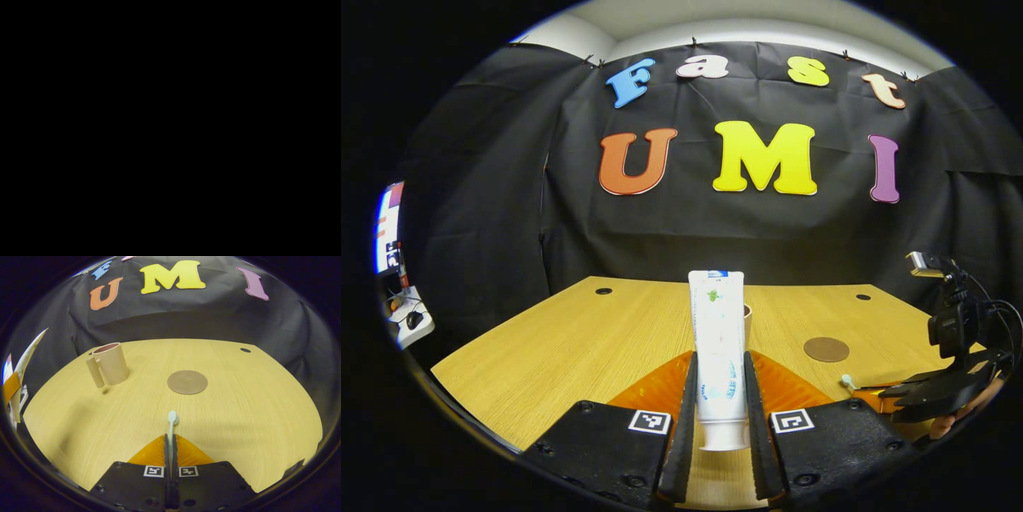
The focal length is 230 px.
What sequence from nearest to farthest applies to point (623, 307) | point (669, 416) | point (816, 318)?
point (669, 416), point (816, 318), point (623, 307)

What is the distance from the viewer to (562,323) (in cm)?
46.6

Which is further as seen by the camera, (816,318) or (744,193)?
(744,193)

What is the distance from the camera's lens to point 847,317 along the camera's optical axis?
0.443 m

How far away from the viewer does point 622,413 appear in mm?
65

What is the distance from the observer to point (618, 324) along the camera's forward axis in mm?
480

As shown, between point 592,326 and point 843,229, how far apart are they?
0.814 meters

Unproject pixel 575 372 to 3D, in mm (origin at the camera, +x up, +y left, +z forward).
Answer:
(-212, 187, 302)

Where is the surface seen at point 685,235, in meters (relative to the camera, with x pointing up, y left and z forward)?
(0.076, -0.012, 0.749)

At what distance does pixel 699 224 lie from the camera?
735 mm

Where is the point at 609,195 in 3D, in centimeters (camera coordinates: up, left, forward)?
(24.8, 27.2, 77.4)

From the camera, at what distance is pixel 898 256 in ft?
1.797

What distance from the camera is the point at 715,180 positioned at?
707 millimetres

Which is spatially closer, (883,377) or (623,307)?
(883,377)

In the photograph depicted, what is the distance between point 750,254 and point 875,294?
0.484 m

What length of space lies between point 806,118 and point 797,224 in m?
0.461

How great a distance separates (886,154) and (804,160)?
0.369 meters

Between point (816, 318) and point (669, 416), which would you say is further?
point (816, 318)

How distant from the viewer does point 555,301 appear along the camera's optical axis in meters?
0.583

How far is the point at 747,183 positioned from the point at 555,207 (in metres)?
0.733

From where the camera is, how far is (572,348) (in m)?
0.371

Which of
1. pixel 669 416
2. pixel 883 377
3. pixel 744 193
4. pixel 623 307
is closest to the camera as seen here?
pixel 669 416

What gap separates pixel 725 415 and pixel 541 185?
983 mm
